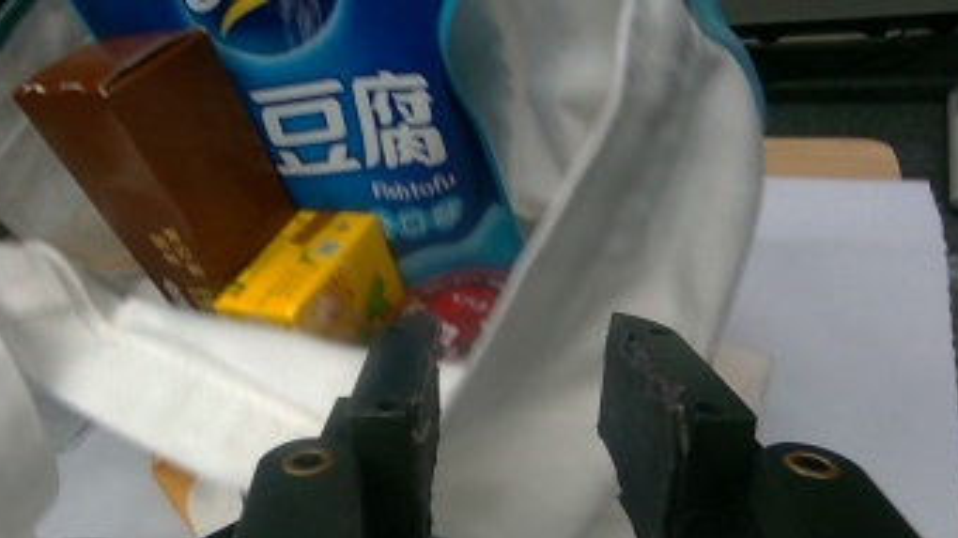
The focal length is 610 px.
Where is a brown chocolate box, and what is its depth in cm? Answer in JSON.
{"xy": [131, 105], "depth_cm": 20.4}
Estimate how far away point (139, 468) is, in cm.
33.0
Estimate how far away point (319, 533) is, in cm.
5.8
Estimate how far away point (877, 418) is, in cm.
26.1
